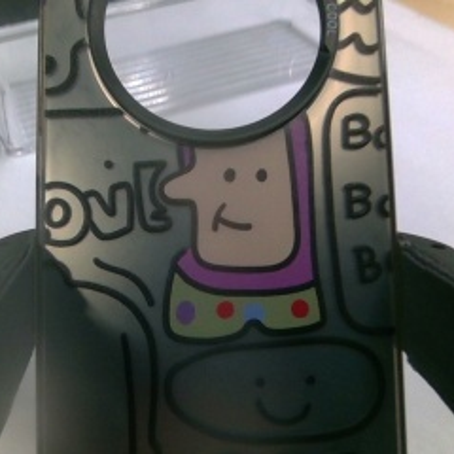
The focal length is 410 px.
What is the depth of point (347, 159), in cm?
7.9
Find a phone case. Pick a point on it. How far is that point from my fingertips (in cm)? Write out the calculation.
Where the fingertips would meet: at (207, 250), depth ≈ 11.2 cm
Phone case: at (218, 352), depth ≈ 7.7 cm
Ahead = object depth - fingertip depth = 7.7 - 11.2 = -3.5 cm
Right of the fingertips ≈ -0.1 cm
Down from the fingertips ≈ 1.7 cm
Total distance = √(ahead² + right² + down²) = √((-3.5)² + (-0.1)² + 1.7²) = 3.9 cm
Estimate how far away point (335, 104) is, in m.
0.080
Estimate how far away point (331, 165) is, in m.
0.079
